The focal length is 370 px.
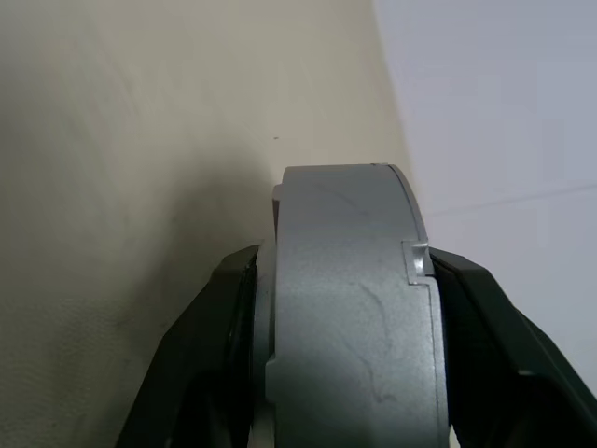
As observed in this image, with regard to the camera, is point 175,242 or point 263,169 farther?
point 263,169

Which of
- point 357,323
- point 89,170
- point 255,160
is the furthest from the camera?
point 255,160

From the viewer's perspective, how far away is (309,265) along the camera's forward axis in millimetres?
67

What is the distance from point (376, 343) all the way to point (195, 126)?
3.39 inches

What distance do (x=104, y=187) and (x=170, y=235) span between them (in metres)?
0.021

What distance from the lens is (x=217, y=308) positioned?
64 millimetres

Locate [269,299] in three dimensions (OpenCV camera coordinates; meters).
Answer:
(-0.006, 0.014, 0.072)

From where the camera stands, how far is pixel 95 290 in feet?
0.259

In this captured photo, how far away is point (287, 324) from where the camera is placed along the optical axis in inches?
2.48

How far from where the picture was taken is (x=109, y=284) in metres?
0.082

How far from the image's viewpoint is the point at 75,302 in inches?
2.96

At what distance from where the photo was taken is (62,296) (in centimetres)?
7.4

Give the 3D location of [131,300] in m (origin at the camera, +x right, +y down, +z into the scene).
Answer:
(-0.039, 0.017, 0.085)

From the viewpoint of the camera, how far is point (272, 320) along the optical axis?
68 millimetres

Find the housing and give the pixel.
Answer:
(345, 243)

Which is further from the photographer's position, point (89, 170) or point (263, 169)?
point (263, 169)
